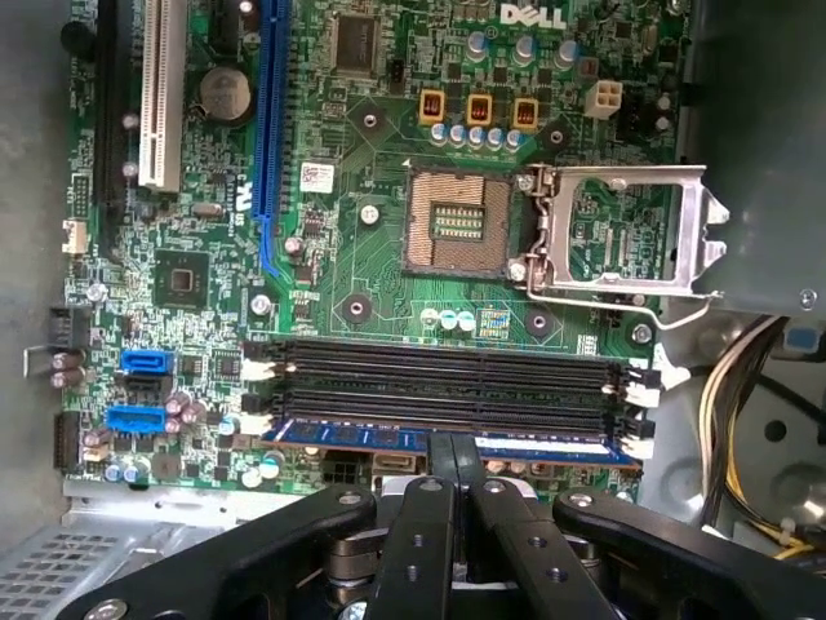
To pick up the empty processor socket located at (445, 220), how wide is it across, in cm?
around 3.9 centimeters

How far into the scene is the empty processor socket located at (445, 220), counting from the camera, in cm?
around 20.5 centimeters

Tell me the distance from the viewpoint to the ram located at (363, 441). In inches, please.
around 7.5 inches

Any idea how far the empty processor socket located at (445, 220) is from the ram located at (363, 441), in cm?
around 9.2 centimeters

